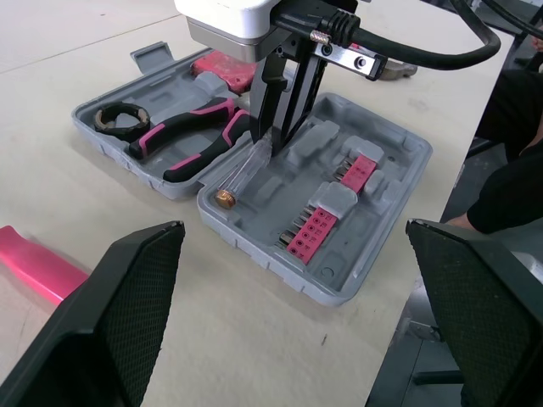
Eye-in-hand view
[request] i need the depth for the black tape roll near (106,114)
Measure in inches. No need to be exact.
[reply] 10 inches
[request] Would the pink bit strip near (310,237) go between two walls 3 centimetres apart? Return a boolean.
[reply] true
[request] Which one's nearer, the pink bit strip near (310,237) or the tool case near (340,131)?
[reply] the pink bit strip
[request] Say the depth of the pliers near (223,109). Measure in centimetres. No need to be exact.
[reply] 29 centimetres
